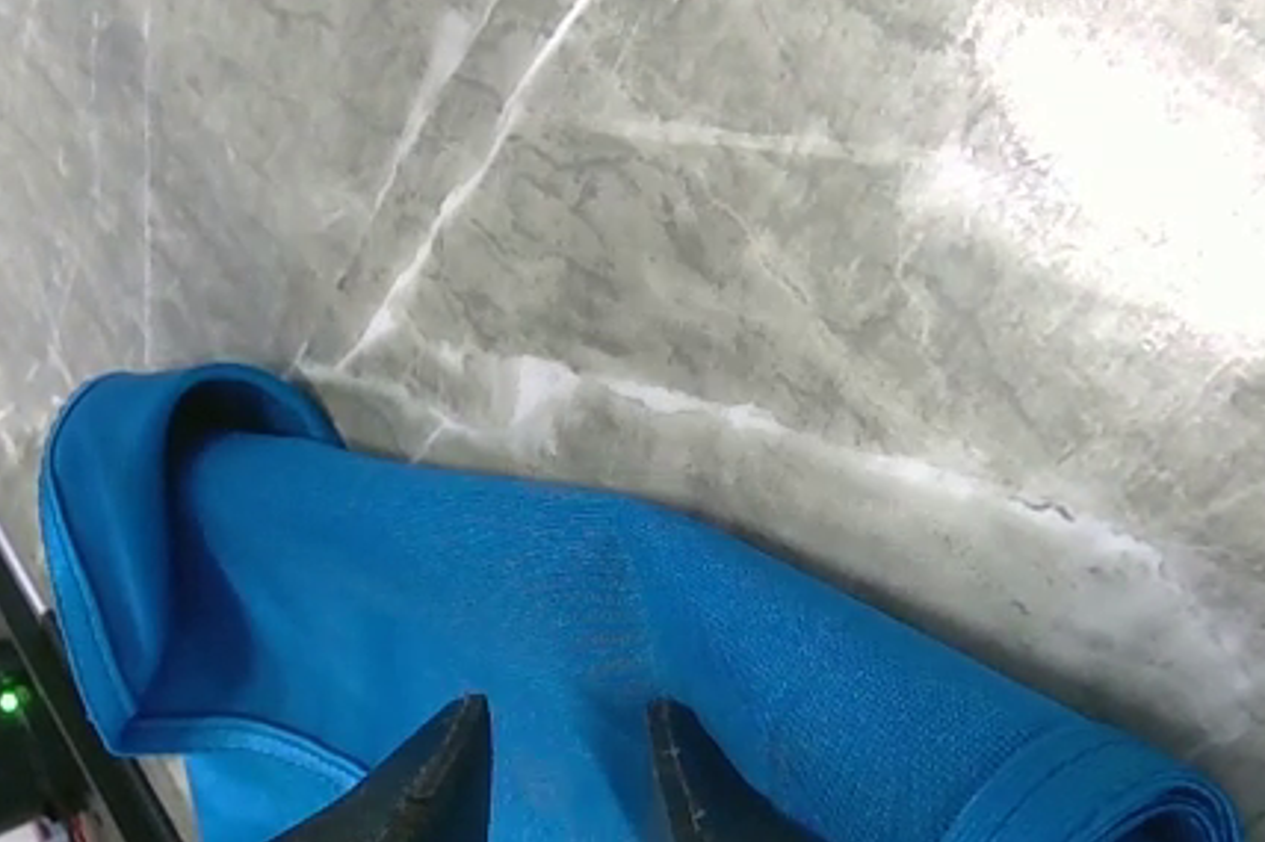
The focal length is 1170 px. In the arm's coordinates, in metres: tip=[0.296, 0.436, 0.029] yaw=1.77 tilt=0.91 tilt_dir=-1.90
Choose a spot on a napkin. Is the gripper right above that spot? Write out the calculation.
Napkin: at (613, 595)
Spot straight below the gripper: (610, 709)
Gap right in the image: about 0.000 m
Gap up in the image: about 0.017 m
Image right, in the arm's axes = (cos(yaw), sin(yaw)) = (cos(1.77), sin(1.77)) = (-0.198, 0.980)
Image up, in the arm's axes = (-sin(yaw), cos(yaw)) = (-0.980, -0.198)
Move = gap right * image right + gap up * image up = 0.000 * (-0.198, 0.980) + 0.017 * (-0.980, -0.198) = (-0.017, -0.003) m
Goal = tip + move = (0.296, 0.436) + (-0.017, -0.003) = (0.279, 0.433) m
Distance to move = sqrt((-0.017)^2 + (-0.003)^2) = 0.017 m
Lined up (within 0.02 m)? 0.017 < 0.02, so yes
